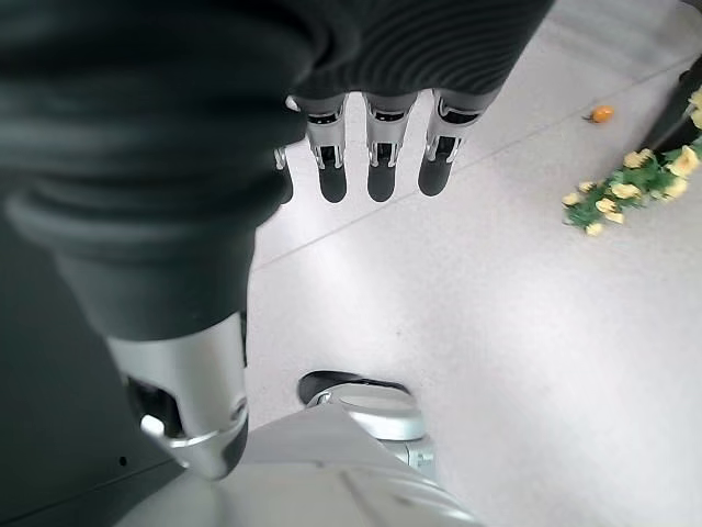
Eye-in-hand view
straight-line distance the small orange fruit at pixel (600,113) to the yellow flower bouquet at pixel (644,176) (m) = 0.20
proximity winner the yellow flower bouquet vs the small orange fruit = yellow flower bouquet
